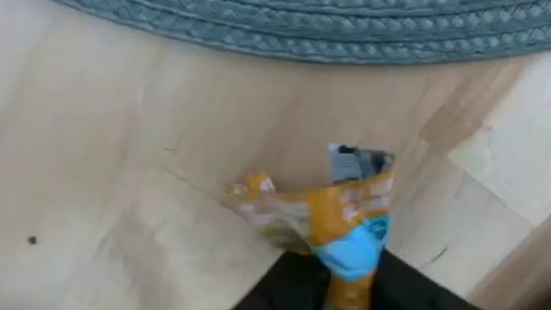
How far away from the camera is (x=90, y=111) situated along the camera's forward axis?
90mm

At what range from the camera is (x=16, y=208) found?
0.10 metres

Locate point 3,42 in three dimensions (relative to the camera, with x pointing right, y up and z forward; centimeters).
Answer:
(-5.5, 2.3, 8.5)

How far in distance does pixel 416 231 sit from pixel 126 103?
0.08 metres

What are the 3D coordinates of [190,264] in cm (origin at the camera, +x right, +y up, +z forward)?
(-2.2, -2.8, 10.4)

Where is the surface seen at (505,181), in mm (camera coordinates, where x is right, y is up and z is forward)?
(59, -7, 102)

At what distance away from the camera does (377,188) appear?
0.08 metres

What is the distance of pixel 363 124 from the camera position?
0.09 m

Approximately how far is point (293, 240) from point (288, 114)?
0.03m

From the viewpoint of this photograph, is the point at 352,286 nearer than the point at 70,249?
Yes

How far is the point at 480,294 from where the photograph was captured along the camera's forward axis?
114 mm

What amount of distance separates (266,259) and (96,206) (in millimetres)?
44

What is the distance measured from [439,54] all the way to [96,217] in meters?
0.09

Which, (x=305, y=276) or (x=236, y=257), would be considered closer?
(x=305, y=276)

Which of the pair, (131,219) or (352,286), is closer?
(352,286)

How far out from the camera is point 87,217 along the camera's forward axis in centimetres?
9.9

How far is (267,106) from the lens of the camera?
0.299ft

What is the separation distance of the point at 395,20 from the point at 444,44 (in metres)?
0.01

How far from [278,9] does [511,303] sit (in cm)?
10.6

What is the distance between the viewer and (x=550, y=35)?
0.291 feet

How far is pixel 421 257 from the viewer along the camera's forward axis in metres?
0.11
